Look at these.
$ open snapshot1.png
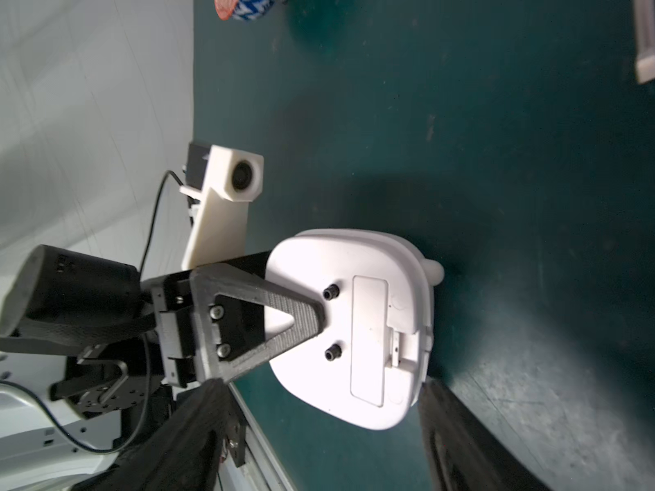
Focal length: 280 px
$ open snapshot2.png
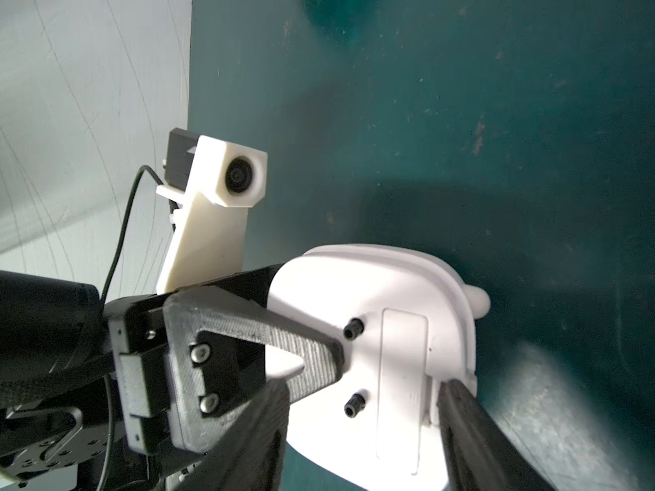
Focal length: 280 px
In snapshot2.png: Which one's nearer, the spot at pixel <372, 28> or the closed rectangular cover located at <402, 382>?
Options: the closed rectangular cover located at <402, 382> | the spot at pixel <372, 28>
the closed rectangular cover located at <402, 382>
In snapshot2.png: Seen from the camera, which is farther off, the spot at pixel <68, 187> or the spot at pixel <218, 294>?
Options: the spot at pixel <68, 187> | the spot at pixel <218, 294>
the spot at pixel <68, 187>
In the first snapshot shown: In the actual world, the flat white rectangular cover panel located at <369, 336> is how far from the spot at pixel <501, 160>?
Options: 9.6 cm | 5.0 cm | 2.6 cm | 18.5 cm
9.6 cm
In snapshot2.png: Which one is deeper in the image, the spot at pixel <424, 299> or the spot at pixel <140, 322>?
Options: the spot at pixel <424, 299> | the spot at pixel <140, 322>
the spot at pixel <140, 322>
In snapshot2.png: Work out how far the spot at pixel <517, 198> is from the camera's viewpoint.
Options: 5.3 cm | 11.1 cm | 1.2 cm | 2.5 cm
11.1 cm
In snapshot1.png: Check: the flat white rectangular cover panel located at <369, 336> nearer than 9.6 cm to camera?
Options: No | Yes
No
